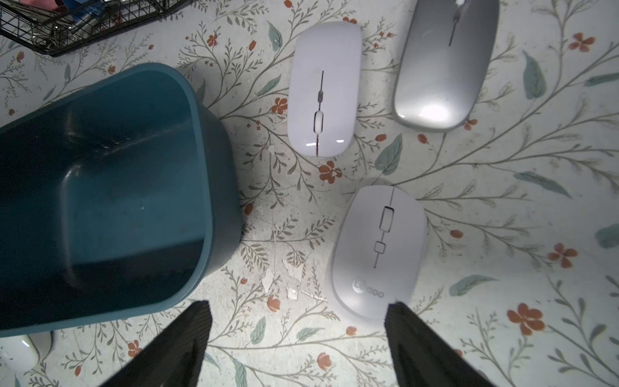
Q: In the end effector's frame, what is the left/right and up/down move toward the grey mouse near <452, 33>?
A: It needs 107mm right and 112mm up.
Q: How far is the slim white mouse near <323, 90> from where the fingertips are?
A: 148mm in a straight line.
Q: Tell me whether the jaws would still fall short of the grey mouse near <452, 33> once pushed 50mm along their axis. True or false?
A: true
